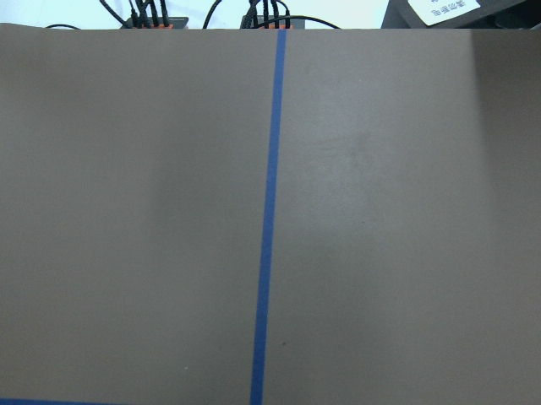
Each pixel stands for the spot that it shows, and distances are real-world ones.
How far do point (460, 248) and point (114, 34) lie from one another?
44.6 centimetres

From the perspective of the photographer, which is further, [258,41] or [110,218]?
[258,41]

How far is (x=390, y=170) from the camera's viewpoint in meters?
0.390

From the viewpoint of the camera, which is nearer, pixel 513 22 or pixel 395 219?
pixel 395 219

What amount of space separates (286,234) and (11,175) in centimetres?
28.9

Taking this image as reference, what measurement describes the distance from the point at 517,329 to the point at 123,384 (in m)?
0.339

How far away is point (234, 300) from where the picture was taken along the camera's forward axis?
0.350m

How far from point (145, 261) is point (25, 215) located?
0.438 ft

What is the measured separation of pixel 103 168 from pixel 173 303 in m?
0.159

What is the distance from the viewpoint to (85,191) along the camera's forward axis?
39.1 cm

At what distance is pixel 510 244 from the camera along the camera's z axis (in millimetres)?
360

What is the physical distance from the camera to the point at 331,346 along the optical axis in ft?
1.096

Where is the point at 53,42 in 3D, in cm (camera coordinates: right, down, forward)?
(-25.7, -18.8, 46.1)

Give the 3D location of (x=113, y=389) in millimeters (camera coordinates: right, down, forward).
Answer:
(-132, 159, 327)

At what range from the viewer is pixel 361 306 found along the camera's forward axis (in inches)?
13.57

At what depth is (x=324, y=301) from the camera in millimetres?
347

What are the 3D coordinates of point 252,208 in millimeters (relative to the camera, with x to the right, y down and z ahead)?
(-18, 8, 380)

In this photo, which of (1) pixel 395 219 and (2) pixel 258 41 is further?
(2) pixel 258 41

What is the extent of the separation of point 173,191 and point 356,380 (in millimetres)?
241

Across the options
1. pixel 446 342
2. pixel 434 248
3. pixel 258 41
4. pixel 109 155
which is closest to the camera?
pixel 446 342

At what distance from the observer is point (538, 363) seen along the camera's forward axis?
0.325 metres

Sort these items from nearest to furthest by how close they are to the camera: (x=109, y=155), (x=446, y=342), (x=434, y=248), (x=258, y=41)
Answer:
1. (x=446, y=342)
2. (x=434, y=248)
3. (x=109, y=155)
4. (x=258, y=41)

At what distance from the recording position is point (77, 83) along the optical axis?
0.439 m
